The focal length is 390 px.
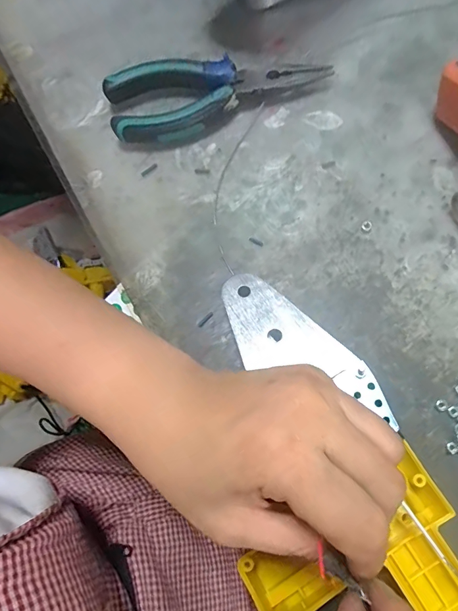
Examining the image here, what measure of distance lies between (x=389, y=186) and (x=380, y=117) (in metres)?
0.06

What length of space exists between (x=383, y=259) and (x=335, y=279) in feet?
0.12

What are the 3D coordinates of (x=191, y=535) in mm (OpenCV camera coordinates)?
(-30, 199, 314)

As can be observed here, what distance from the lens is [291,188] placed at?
0.29 m

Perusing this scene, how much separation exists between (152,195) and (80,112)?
0.286 ft

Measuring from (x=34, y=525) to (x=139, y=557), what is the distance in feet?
0.36

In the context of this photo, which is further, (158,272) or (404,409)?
(158,272)

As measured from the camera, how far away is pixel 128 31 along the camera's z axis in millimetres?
359

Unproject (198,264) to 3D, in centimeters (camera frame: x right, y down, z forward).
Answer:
(-1.7, -2.4, 28.2)

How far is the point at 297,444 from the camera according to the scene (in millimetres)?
119

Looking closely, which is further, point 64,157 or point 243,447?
point 64,157

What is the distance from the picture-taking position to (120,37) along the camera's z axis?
35.5 centimetres

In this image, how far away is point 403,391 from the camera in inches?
9.04

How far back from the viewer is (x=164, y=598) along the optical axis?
270 millimetres

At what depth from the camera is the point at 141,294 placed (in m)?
0.28

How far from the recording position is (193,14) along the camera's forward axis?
0.35 meters

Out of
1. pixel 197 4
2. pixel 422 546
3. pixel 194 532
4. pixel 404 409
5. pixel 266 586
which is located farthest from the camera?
pixel 197 4

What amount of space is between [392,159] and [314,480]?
0.838 feet

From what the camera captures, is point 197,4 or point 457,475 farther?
point 197,4

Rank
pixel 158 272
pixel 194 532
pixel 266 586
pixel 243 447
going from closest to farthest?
1. pixel 243 447
2. pixel 266 586
3. pixel 158 272
4. pixel 194 532

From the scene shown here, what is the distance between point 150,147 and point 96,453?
26.5 centimetres

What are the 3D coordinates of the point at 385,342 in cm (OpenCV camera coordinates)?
(10.6, 2.7, 24.2)

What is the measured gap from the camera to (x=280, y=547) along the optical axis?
13.8cm
